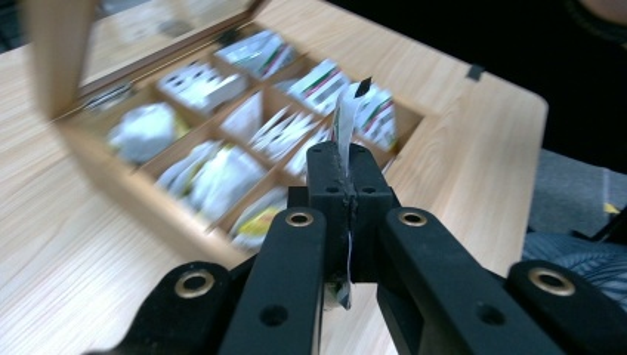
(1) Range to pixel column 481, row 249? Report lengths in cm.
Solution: 31 centimeters.
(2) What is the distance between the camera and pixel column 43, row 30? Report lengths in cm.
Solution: 17 centimeters.
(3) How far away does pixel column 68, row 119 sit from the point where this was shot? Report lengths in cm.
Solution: 23 centimeters.
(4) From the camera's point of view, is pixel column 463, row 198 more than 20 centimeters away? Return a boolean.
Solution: True
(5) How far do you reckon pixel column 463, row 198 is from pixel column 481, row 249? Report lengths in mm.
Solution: 59 millimeters.
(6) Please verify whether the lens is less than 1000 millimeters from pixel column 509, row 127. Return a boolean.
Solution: True
